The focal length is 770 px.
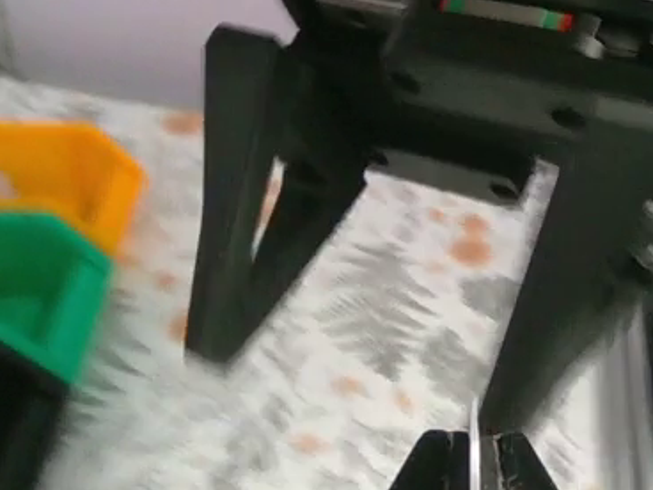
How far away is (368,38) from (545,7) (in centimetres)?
5.4

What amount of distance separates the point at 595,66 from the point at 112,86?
2.870ft

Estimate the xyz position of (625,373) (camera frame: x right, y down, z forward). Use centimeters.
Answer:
(24.0, 10.4, 59.4)

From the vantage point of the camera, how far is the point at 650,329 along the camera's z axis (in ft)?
1.983

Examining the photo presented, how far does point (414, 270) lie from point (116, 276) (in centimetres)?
24.7

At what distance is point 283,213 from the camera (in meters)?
0.214

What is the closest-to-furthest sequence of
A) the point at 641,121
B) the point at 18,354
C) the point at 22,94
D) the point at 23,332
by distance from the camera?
the point at 641,121 < the point at 18,354 < the point at 23,332 < the point at 22,94

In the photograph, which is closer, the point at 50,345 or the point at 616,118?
the point at 616,118

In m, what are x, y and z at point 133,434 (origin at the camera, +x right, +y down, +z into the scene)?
(-0.126, 0.126, 0.555)

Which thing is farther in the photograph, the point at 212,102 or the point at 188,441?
the point at 188,441

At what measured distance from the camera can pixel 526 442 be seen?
0.278ft

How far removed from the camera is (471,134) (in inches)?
7.92

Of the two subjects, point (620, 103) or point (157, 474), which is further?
point (157, 474)

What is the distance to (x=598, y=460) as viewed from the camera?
536 mm

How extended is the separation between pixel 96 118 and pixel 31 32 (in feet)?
0.567

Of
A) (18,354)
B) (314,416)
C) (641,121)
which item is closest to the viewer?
(641,121)

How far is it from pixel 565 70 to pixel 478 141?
0.052m

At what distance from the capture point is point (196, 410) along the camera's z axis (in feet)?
1.871

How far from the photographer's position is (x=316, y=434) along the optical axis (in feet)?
1.818

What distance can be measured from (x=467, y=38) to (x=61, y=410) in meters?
0.445

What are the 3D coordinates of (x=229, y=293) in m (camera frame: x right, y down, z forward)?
(-0.021, 0.011, 0.186)

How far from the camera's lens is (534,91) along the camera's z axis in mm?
154

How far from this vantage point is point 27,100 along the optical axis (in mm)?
868
